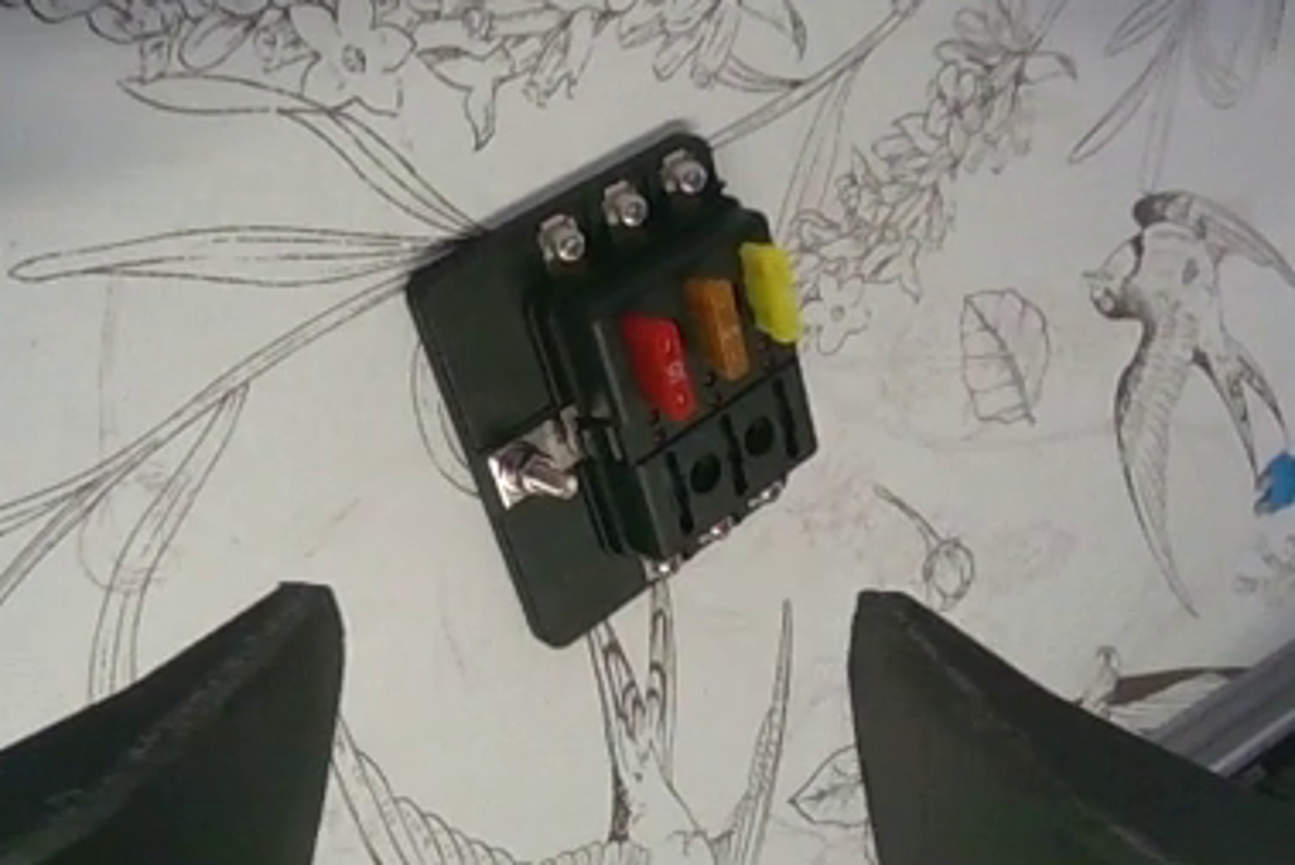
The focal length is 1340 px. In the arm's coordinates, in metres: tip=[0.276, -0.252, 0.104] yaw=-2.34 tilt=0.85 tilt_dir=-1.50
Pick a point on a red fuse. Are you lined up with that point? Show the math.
Red fuse: pixel (654, 336)
Where the gripper would land if lowered vertically: (222, 432)
Offset right in the picture ~ 0.069 m
Offset up in the picture ~ 0.012 m
Picture right, in the arm's axes = (cos(yaw), sin(yaw)) = (cos(-2.34), sin(-2.34)) = (-0.696, -0.718)
Picture up, in the arm's axes = (-sin(yaw), cos(yaw)) = (0.718, -0.696)
Move = offset right * picture right + offset up * picture up = 0.069 * (-0.696, -0.718) + 0.012 * (0.718, -0.696) = (-0.039, -0.058) m
Target = tip + move = (0.276, -0.252) + (-0.039, -0.058) = (0.237, -0.310) m
Distance to move = sqrt((-0.039)**2 + (-0.058)**2) = 0.070 m
Lined up (within 0.02 m)? 0.070 >= 0.02, so no
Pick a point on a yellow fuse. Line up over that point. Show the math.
Yellow fuse: pixel (767, 275)
Where the gripper would land if lowered vertically: (222, 432)
Offset right in the picture ~ 0.096 m
Offset up in the picture ~ 0.020 m
Picture right, in the arm's axes = (cos(yaw), sin(yaw)) = (cos(-2.34), sin(-2.34)) = (-0.696, -0.718)
Picture up, in the arm's axes = (-sin(yaw), cos(yaw)) = (0.718, -0.696)
Move = offset right * picture right + offset up * picture up = 0.096 * (-0.696, -0.718) + 0.020 * (0.718, -0.696) = (-0.052, -0.083) m
Target = tip + move = (0.276, -0.252) + (-0.052, -0.083) = (0.224, -0.335) m
Distance to move = sqrt((-0.052)**2 + (-0.083)**2) = 0.098 m
Already lined up (within 0.02 m)? 0.098 >= 0.02, so no
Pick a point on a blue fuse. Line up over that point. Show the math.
Blue fuse: pixel (1276, 483)
Where the gripper would land if lowered vertically: (222, 432)
Offset right in the picture ~ 0.372 m
Offset up in the picture ~ -0.082 m
Picture right, in the arm's axes = (cos(yaw), sin(yaw)) = (cos(-2.34), sin(-2.34)) = (-0.696, -0.718)
Picture up, in the arm's axes = (-sin(yaw), cos(yaw)) = (0.718, -0.696)
Move = offset right * picture right + offset up * picture up = 0.372 * (-0.696, -0.718) + (-0.082) * (0.718, -0.696) = (-0.318, -0.210) m
Target = tip + move = (0.276, -0.252) + (-0.318, -0.210) = (-0.042, -0.462) m
Distance to move = sqrt((-0.318)**2 + (-0.210)**2) = 0.381 m
Already lined up (within 0.02 m)? 0.381 >= 0.02, so no
